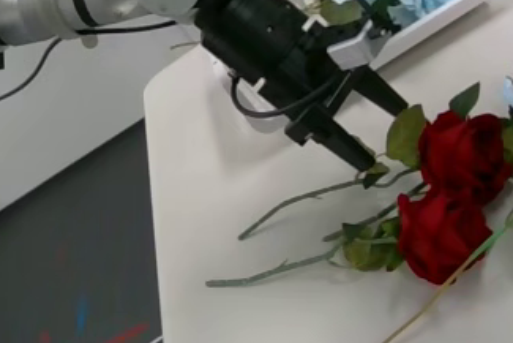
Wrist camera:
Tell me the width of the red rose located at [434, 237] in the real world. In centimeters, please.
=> 7.1 centimeters
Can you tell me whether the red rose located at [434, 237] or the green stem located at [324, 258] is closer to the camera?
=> The red rose
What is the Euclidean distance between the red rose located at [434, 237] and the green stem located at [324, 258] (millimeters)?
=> 132 millimeters
